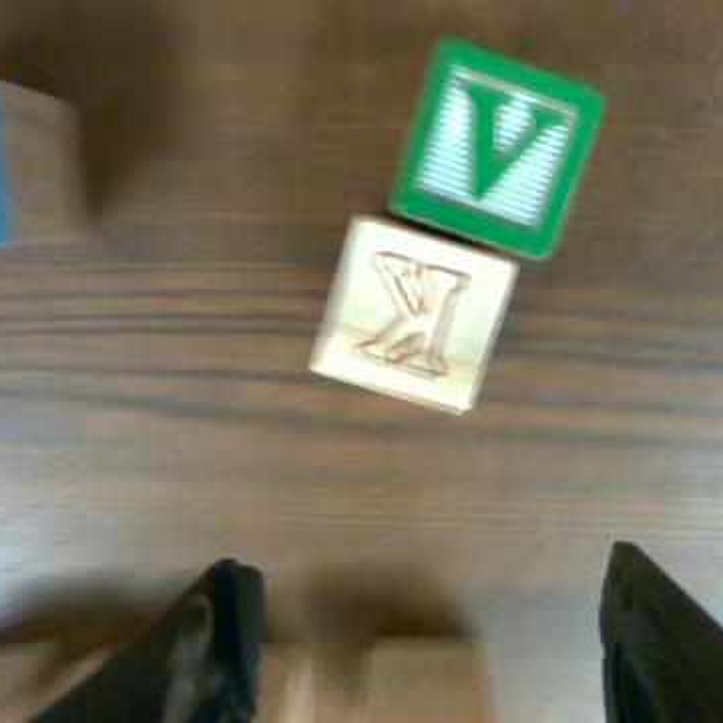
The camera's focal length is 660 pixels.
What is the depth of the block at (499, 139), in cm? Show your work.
Actual size ≈ 3.1 cm
Edge pixels: (467, 238), (525, 64)
Apparent size = √((525 − 467)² + (238 − 64)²) = 183 px
Distance = focal length × actual size ÷ apparent size = 660 × 3.1 ÷ 183 = 11.2 cm
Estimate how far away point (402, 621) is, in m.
0.171
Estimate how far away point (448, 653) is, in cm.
16.6
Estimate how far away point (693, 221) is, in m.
0.147
